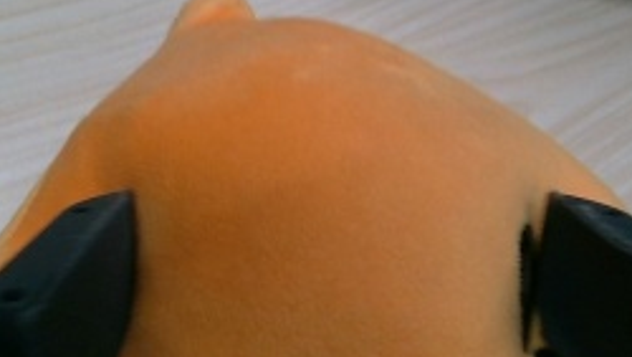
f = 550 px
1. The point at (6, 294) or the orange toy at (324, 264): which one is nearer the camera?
The point at (6, 294)
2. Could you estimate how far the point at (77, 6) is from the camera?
0.227 m
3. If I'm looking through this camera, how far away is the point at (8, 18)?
0.219 m
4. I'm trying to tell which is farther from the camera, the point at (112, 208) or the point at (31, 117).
The point at (31, 117)
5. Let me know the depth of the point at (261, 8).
0.240 m
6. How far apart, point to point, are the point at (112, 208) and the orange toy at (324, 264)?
0.036 m
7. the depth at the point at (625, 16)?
0.272 m
